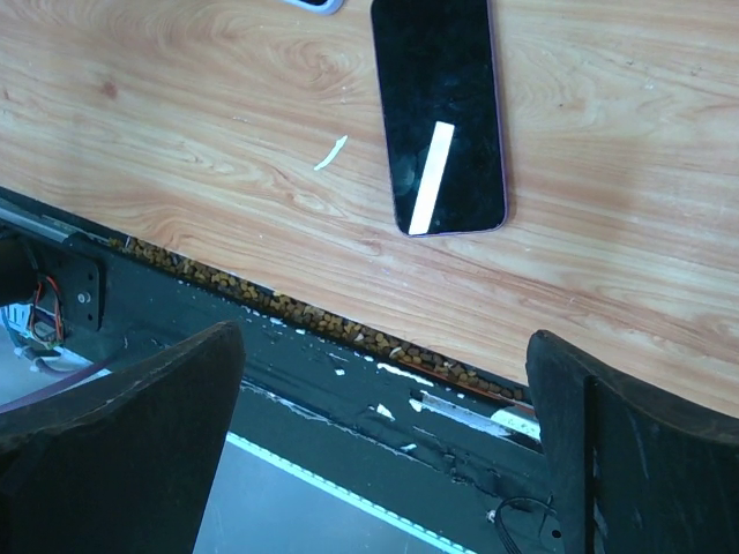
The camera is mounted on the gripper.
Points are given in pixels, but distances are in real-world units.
The Euclidean distance from point x=102, y=215 to point x=434, y=488 measures 36.1cm.
Between point x=434, y=488 and point x=82, y=73, the one more in the foreground is point x=434, y=488.
Of point x=102, y=215 and point x=231, y=77, the one nearer the lens is point x=231, y=77.
In the real scene, point x=379, y=88 and point x=82, y=73 are separated by 26.9cm, point to point.
